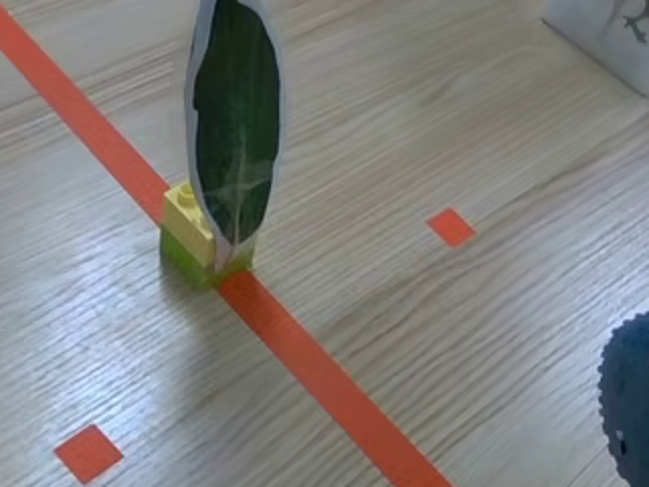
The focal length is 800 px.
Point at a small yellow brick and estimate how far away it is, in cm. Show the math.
Pixel: (184, 219)
Endpoints: (169, 191), (206, 269)
Size in the image = √((206 − 169)² + (269 − 191)²) = 86 px
Actual size ≈ 3.8 cm
Distance from the camera = focal length × actual size / size in the image = 800 × 3.8 / 86 = 35.3 cm
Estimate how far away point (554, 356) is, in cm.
36.9
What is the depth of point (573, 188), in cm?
43.4
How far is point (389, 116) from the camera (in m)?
0.450
